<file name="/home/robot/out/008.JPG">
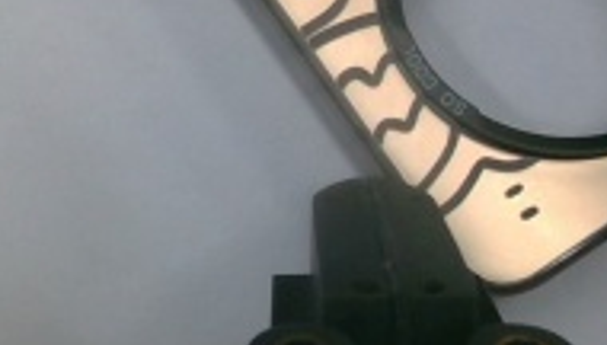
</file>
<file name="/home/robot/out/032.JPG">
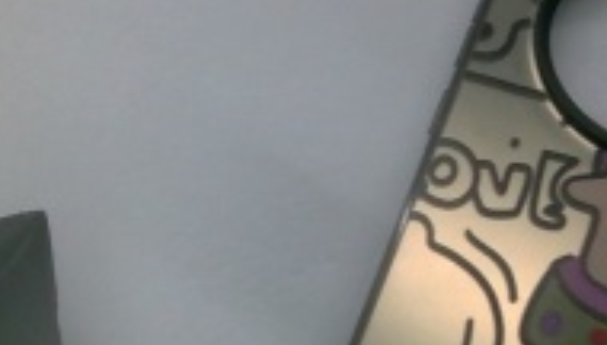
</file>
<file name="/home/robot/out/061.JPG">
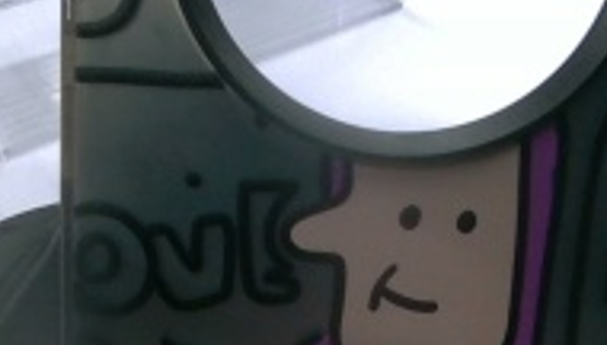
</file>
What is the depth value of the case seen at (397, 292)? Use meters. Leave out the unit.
0.076
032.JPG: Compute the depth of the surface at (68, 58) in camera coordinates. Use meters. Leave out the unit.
0.176
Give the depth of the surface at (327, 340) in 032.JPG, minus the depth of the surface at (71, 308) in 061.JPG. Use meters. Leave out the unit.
0.063
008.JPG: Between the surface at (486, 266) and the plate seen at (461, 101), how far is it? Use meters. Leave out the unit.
0.028
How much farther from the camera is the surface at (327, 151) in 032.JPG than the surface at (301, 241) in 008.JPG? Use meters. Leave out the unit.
0.043
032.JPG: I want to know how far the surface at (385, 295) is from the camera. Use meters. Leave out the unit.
0.134
